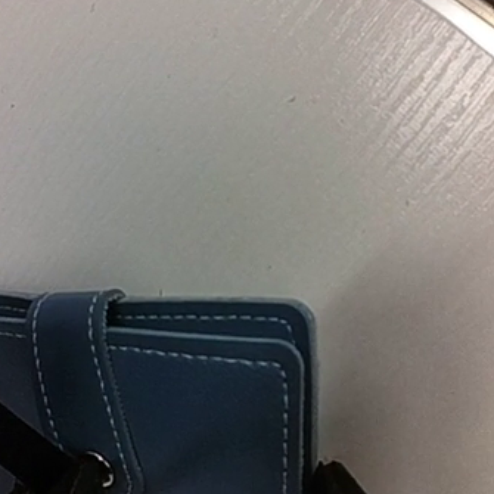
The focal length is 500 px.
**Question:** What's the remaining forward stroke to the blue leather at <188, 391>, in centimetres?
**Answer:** 0.7cm

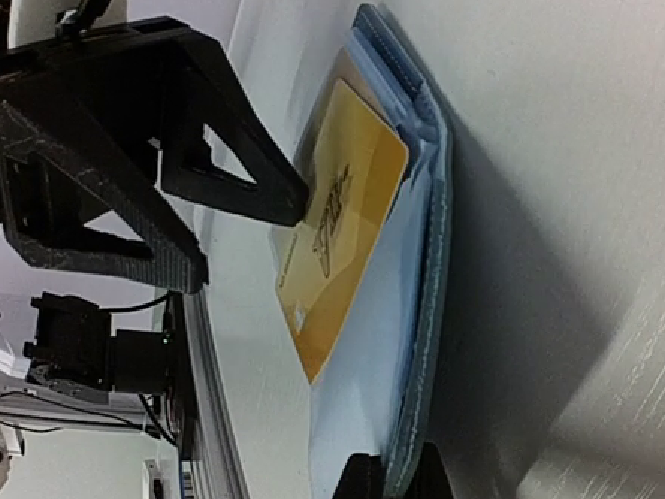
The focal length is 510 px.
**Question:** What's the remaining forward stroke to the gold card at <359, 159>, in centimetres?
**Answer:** 7.1cm

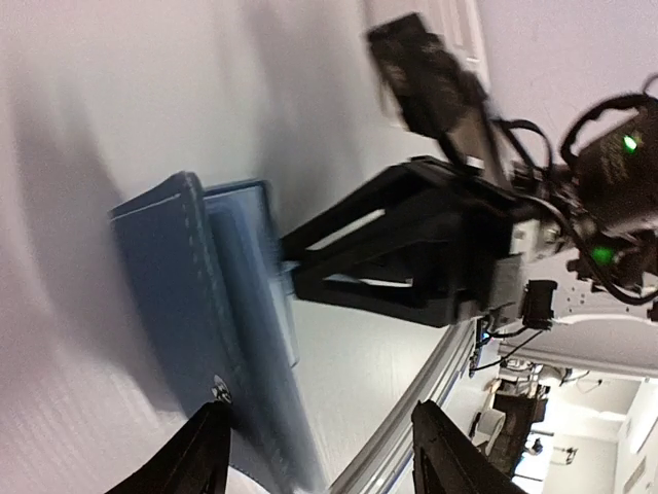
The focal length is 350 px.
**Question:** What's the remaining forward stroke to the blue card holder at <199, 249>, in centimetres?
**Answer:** 1.7cm

